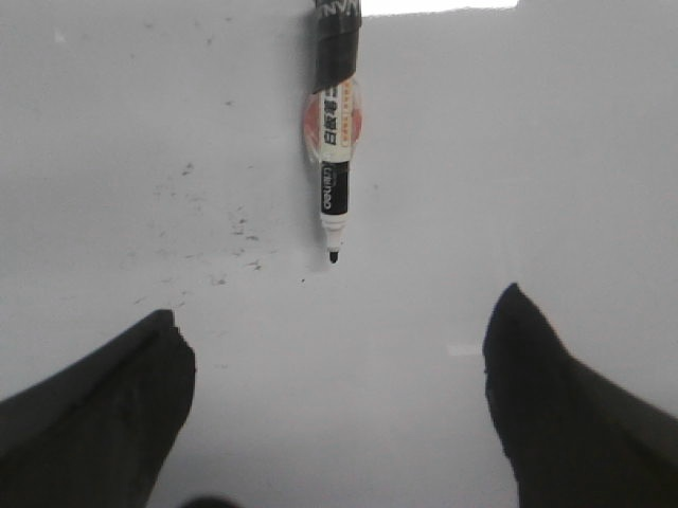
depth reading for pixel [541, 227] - 30.3 centimetres
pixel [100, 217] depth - 28.1 centimetres
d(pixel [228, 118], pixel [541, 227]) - 18.6 centimetres
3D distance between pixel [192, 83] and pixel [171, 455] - 23.6 centimetres
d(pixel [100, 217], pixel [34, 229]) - 3.5 centimetres
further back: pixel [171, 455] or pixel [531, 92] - pixel [171, 455]
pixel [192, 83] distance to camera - 25.9 centimetres
